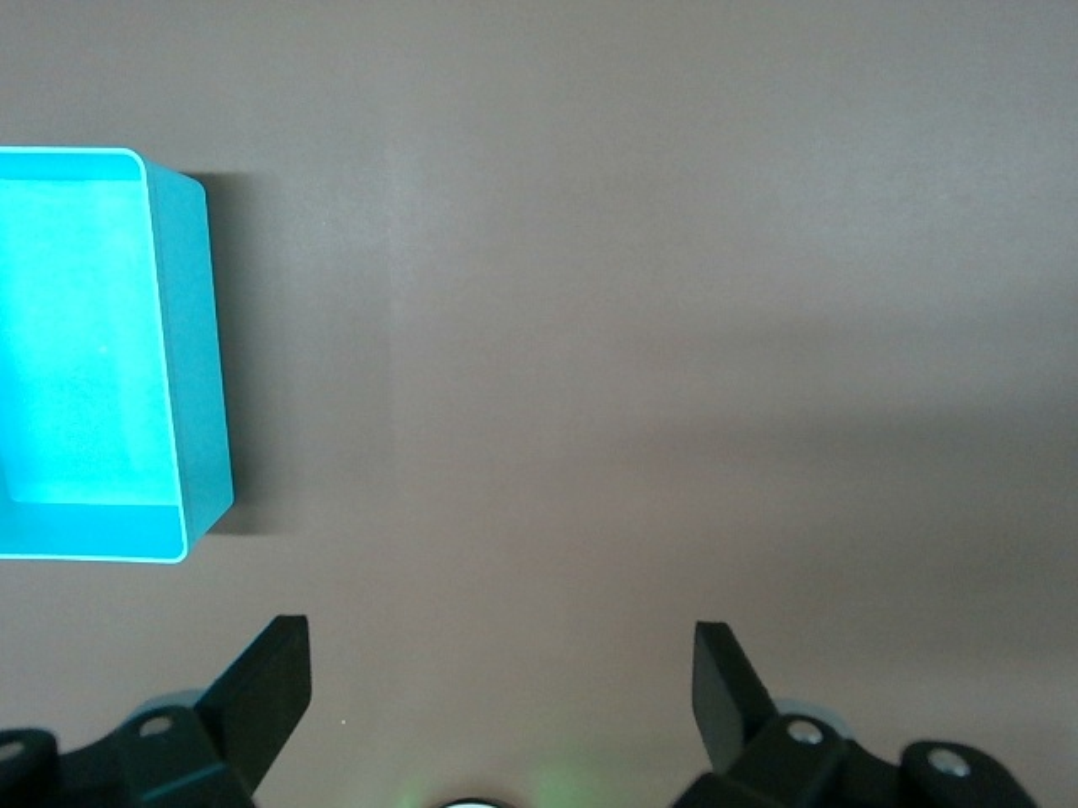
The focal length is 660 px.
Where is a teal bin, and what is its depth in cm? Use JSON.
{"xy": [113, 436], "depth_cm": 61.5}
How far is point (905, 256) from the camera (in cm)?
56.4
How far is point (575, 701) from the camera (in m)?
0.664
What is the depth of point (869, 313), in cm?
57.5
